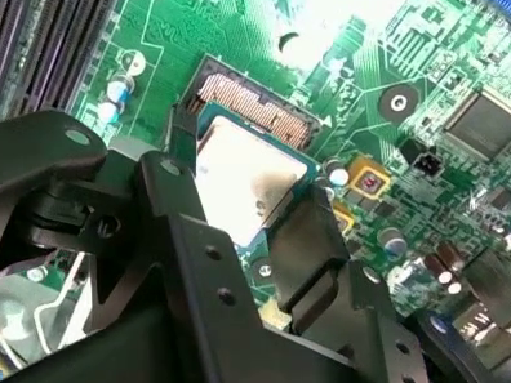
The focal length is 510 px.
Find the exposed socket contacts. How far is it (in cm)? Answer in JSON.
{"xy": [254, 96], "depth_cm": 15.3}
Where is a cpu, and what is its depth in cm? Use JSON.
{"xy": [241, 177], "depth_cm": 15.3}
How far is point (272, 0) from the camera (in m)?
0.140
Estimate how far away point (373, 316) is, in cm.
10.6
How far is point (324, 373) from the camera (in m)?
0.092
